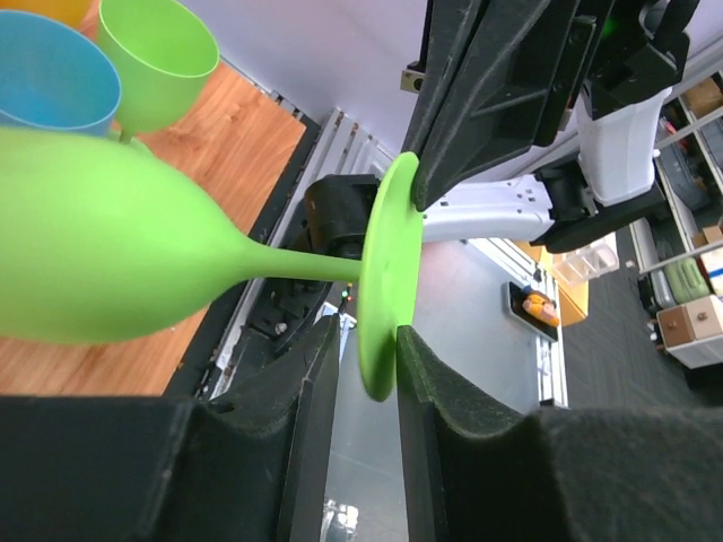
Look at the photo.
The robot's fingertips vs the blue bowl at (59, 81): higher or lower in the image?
lower
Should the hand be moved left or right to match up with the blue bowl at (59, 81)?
left
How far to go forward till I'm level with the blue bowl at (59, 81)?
roughly 206 millimetres
